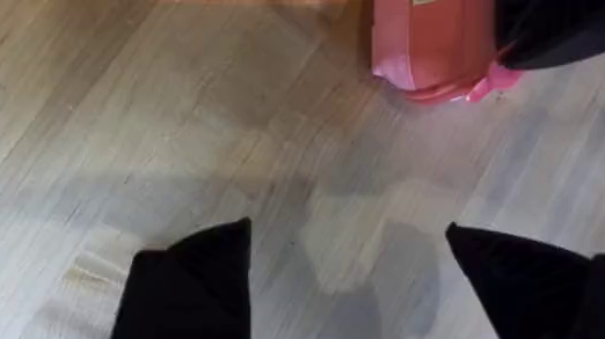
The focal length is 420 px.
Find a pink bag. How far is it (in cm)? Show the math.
Position in the image: (431, 48)
Edge pixels: (371, 51), (496, 51)
Size in the image = 496 − 371 = 125 px
True size ≈ 6.5 cm
Depth = focal length × true size / size in the image = 420 × 6.5 / 125 = 21.8 cm
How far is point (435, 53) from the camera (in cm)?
22.4
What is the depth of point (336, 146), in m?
0.26
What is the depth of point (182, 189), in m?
0.24
